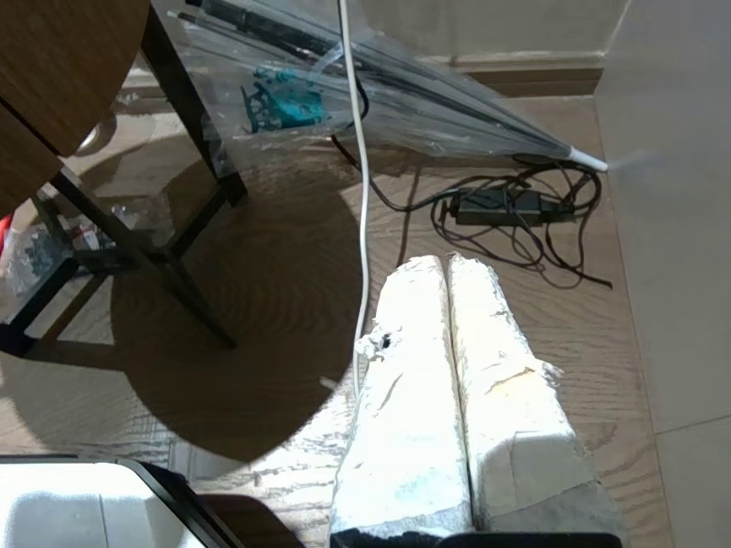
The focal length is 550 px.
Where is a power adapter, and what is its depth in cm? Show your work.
Location: (479, 209)
Endpoints: (450, 207), (570, 207)
Apparent size = 570 - 450 = 120 px
Real size ≈ 16.0 cm
Depth = focal length * real size / apparent size = 550 * 16.0 / 120 = 73.3 cm
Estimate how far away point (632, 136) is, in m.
0.634
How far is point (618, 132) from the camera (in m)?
0.678
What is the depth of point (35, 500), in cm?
40.0
